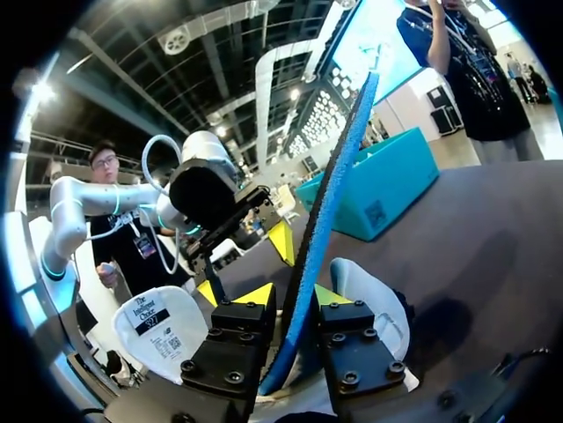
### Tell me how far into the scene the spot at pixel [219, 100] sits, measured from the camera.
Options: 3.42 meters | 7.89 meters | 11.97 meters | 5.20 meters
5.20 meters

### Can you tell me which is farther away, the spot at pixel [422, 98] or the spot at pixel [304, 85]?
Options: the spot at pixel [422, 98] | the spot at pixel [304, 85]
the spot at pixel [304, 85]

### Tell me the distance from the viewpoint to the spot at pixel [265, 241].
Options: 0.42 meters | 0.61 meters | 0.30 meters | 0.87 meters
0.87 meters

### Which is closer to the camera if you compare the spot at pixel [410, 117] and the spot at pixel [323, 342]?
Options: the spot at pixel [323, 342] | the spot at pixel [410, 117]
the spot at pixel [323, 342]

